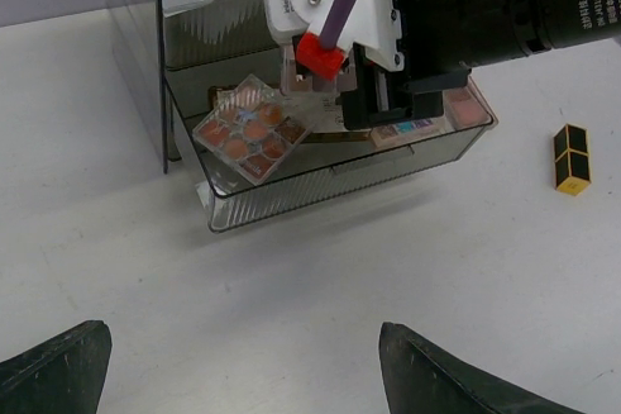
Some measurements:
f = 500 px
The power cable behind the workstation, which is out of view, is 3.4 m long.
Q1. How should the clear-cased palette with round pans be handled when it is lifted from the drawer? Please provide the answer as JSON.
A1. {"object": "clear-cased palette with round pans", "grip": "gently, by the edges of the case", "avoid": ["dropping it", "squeezing it hard"], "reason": "the case and the pressed powder may crack"}

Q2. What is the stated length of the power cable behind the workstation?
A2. 3.4 m

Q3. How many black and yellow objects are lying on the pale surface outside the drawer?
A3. One

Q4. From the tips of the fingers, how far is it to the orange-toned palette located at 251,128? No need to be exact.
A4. ~27cm

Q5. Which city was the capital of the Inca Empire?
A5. Cusco

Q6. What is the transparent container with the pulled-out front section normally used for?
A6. Storing small items

